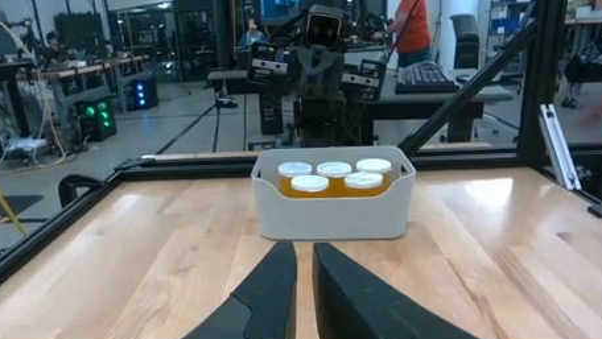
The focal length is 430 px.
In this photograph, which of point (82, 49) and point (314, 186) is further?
point (82, 49)

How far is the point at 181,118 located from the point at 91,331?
531.5cm

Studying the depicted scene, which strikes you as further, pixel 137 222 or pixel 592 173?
pixel 592 173

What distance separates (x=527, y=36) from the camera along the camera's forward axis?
0.699m

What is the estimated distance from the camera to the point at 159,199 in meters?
0.668

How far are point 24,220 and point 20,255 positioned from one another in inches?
106.26

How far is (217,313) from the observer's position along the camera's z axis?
6.7 cm

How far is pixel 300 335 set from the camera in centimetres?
35.4

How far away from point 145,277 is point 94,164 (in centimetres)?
384.7

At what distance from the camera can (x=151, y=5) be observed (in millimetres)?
5285

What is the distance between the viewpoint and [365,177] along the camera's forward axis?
0.530 m

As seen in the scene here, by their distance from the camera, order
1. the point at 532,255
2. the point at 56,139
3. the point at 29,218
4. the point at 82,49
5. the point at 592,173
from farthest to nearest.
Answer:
the point at 82,49
the point at 56,139
the point at 29,218
the point at 592,173
the point at 532,255

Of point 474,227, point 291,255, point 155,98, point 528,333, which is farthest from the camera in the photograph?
point 155,98

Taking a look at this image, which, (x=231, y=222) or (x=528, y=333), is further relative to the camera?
(x=231, y=222)

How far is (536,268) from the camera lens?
44.8 centimetres

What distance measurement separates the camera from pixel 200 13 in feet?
17.620

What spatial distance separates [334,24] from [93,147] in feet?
14.820

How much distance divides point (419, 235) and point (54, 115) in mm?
4658

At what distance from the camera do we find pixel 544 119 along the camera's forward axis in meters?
0.721

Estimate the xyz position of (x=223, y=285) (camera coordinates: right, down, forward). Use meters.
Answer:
(-0.080, 0.119, 0.429)

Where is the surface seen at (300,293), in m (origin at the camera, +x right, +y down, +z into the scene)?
(-0.001, 0.121, 0.414)

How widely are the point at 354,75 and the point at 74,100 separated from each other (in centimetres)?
467.5

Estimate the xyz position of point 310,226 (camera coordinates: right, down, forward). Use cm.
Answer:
(1.1, 6.8, 51.1)
